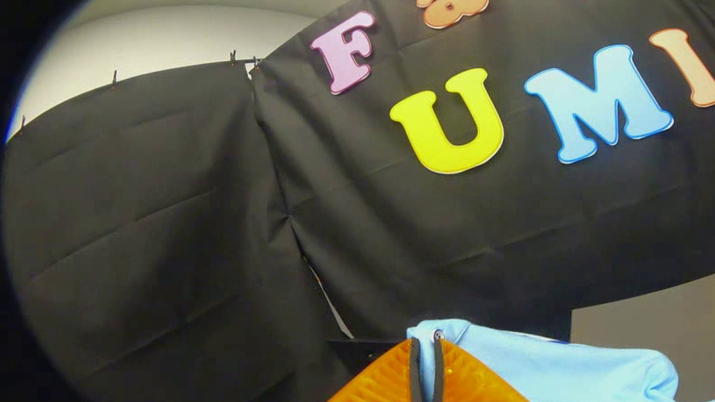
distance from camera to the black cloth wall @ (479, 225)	79 cm
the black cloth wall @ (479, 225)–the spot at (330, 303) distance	58 cm
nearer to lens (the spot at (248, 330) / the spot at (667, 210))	The spot at (667, 210)
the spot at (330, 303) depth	96 cm
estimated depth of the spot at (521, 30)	62 cm
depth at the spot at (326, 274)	95 cm
